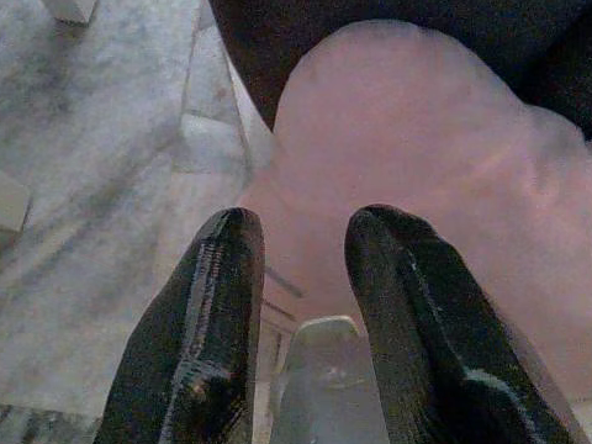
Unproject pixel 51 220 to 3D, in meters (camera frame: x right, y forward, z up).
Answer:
(-0.305, 0.612, 0.002)

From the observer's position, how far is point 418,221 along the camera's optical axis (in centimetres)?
8.8

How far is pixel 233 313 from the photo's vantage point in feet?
0.216

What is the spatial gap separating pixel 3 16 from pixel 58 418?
55.0 centimetres

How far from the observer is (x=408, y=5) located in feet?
0.896

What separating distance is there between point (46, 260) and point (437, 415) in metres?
0.626

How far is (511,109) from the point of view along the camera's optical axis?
0.288 metres

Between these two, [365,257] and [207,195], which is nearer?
[365,257]

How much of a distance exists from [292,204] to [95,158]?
15.47 inches

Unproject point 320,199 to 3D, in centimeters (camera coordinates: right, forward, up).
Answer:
(1.6, 32.6, 1.5)

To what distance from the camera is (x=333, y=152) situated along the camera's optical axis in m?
0.304

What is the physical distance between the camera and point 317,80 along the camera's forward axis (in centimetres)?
29.3

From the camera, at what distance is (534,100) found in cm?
33.2

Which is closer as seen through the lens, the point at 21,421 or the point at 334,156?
the point at 334,156

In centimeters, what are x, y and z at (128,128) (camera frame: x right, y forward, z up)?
(-22.0, 64.5, 12.2)

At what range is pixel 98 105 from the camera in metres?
0.652

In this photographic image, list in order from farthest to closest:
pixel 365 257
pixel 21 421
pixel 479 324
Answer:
pixel 21 421, pixel 365 257, pixel 479 324

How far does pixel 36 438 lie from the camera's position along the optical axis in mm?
556

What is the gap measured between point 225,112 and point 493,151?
0.437m

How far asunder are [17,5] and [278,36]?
0.564 metres

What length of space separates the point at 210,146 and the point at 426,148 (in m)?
0.408

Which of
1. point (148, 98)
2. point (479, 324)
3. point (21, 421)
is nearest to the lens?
point (479, 324)
